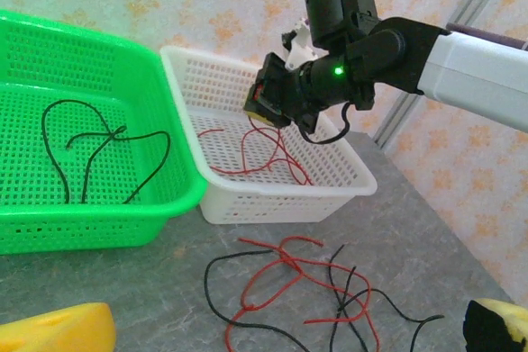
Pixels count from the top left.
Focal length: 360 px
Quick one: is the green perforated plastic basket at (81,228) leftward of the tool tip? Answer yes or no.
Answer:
yes
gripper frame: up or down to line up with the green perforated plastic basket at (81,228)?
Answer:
down
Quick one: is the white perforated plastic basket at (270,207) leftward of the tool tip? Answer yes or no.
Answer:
yes
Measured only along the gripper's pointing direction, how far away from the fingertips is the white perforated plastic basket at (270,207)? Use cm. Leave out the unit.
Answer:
32.9
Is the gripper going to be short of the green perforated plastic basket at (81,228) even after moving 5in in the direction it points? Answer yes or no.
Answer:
yes
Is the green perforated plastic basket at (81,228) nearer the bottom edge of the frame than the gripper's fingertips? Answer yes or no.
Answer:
no
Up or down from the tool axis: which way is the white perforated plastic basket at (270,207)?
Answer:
down
